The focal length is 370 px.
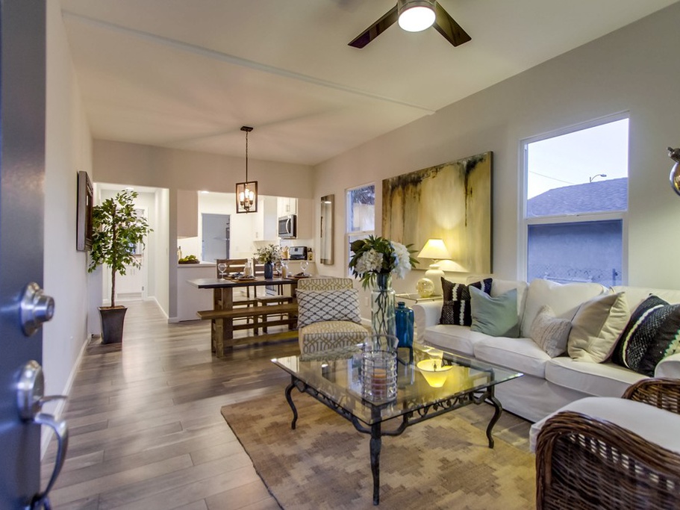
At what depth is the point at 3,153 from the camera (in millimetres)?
517

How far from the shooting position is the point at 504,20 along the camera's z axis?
8.67 feet

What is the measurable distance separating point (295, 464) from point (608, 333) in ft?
6.70

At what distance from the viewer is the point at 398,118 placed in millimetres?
4620

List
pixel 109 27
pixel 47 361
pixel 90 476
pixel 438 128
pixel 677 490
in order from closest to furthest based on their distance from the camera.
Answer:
pixel 677 490 < pixel 90 476 < pixel 47 361 < pixel 109 27 < pixel 438 128

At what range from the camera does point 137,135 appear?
5.27 meters

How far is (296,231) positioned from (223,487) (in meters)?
5.44

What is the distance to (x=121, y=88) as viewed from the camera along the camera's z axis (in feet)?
12.4

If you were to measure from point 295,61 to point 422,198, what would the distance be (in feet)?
6.91

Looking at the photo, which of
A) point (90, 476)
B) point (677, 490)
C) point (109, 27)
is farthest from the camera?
point (109, 27)

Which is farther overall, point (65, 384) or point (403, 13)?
point (65, 384)

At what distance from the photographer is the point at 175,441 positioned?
2296mm

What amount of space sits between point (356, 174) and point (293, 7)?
3.39m

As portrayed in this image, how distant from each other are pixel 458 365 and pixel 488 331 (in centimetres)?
78

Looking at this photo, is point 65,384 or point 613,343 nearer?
point 613,343

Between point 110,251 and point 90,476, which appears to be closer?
point 90,476

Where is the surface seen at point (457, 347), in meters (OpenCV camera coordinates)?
(0.96, 0.75, 2.99)

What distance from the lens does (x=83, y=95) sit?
3.95 meters

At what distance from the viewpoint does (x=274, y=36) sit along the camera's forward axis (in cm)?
288

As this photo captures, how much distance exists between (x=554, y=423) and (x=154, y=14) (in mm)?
3351

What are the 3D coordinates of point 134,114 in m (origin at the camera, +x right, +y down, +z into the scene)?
(-2.46, -1.68, 4.46)

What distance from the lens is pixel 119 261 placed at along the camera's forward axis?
15.4 ft

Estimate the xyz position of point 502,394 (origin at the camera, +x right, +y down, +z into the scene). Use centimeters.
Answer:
(119, 102, 268)
